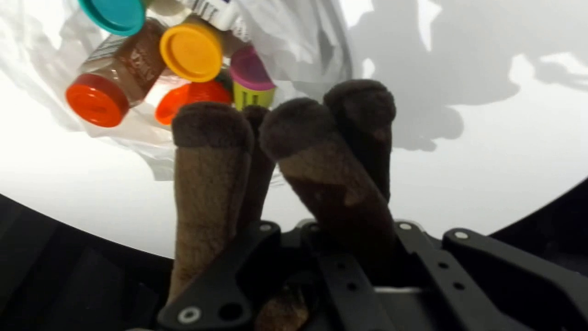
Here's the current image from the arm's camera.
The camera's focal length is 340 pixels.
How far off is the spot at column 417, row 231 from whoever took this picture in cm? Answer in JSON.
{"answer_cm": 12.6}

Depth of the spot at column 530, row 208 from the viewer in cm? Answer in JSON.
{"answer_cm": 48.9}

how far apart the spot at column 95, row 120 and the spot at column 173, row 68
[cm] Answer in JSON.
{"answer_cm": 7.6}

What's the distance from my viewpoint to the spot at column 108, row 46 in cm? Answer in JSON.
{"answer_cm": 28.0}

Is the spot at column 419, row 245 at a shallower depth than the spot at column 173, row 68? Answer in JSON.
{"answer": true}

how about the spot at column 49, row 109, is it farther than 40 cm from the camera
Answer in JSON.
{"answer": false}

